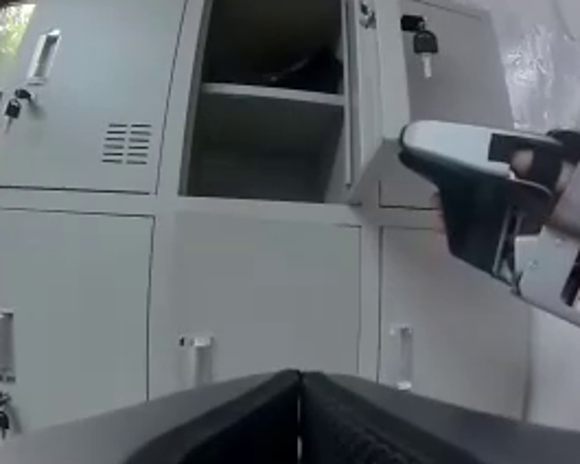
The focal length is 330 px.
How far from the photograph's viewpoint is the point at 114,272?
0.417 metres

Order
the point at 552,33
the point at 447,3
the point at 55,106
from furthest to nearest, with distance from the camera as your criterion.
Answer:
the point at 552,33 → the point at 447,3 → the point at 55,106

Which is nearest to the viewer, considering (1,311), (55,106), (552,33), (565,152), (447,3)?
(565,152)

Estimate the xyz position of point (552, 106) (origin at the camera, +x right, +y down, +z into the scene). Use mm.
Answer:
(759, -356, 765)

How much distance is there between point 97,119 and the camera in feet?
1.416

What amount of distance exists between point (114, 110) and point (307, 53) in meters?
0.419

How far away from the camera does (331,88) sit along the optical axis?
57.9 cm

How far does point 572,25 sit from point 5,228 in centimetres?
223.0

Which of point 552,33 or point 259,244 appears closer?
point 259,244

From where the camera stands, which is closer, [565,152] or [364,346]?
[565,152]

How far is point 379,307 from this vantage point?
465 millimetres

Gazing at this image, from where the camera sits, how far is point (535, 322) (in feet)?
1.655

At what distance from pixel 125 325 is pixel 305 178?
0.491 metres

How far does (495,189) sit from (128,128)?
0.460m

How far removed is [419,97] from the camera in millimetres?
513

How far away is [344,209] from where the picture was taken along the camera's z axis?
47.3 centimetres

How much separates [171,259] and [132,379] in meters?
0.174

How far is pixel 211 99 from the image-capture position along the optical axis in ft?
1.721

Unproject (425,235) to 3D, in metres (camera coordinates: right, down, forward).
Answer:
(0.209, 0.006, 0.488)

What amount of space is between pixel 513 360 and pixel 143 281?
23.82 inches

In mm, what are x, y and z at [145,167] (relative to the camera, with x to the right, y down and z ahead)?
(-203, -89, 438)

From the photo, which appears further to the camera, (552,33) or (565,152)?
(552,33)

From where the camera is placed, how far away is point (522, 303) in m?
0.506
